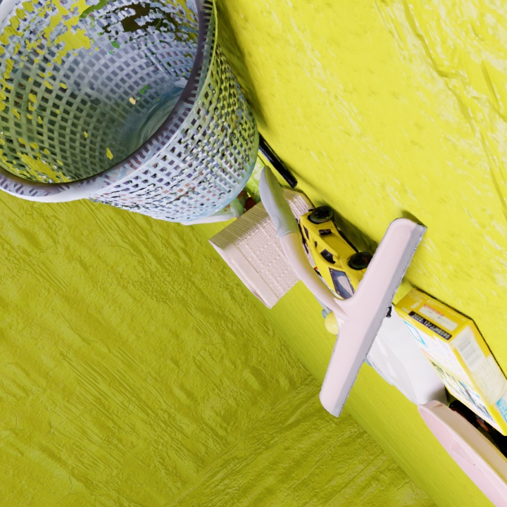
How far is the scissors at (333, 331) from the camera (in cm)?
116.8
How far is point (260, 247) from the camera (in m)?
0.704
